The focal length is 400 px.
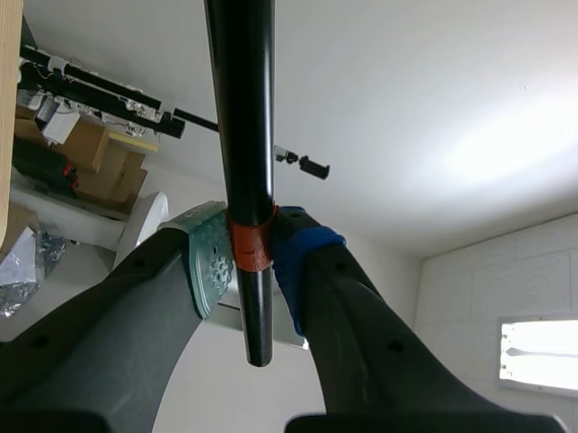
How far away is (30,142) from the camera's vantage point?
1.730 m

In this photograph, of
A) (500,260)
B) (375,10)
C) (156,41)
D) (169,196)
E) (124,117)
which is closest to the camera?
(375,10)

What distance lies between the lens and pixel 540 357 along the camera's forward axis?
5.209 ft

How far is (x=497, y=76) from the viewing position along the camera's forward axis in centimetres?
113.6

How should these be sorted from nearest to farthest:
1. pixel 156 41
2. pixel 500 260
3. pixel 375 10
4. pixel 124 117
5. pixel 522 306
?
pixel 375 10 < pixel 156 41 < pixel 124 117 < pixel 522 306 < pixel 500 260

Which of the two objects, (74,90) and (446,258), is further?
(446,258)

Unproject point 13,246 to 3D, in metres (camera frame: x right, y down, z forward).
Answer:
(-1.122, 0.124, 1.602)

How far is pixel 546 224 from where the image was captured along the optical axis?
70.26 inches

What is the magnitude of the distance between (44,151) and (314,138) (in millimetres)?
1200

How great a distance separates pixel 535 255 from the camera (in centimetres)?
178.0

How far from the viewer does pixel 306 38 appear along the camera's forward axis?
3.925 ft

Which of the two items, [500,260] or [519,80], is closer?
[519,80]

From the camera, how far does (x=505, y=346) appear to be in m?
1.767

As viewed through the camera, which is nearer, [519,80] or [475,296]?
[519,80]

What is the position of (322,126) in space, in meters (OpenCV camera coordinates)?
(0.136, -0.362, 1.585)

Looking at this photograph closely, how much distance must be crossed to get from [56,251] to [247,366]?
45.31 inches

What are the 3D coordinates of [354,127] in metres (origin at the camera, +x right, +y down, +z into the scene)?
(0.254, -0.348, 1.537)

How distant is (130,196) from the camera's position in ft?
6.979

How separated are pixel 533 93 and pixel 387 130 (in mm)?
495

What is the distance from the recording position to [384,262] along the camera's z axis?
100.84 inches

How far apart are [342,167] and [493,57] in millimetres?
854

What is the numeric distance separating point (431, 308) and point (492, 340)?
0.529 metres

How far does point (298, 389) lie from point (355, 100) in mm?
1646
